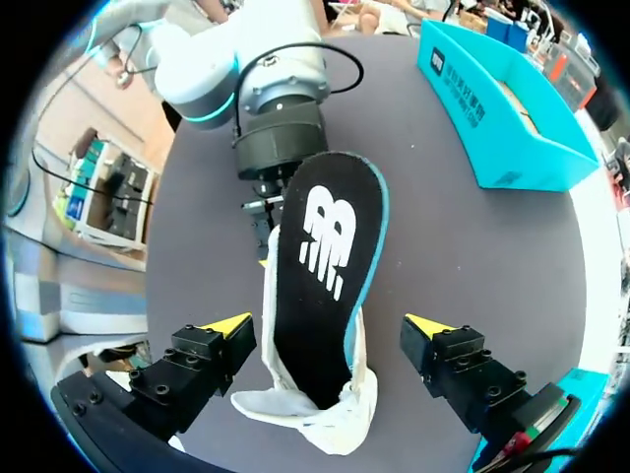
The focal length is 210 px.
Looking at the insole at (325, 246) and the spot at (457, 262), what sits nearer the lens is the insole at (325, 246).
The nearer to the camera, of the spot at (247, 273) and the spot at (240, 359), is the spot at (240, 359).
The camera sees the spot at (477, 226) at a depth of 242 mm.
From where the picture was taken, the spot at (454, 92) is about 237 mm away.
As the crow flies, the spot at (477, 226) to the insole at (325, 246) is 254 mm.
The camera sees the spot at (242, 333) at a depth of 92 mm.
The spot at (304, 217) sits 114 mm from the camera.
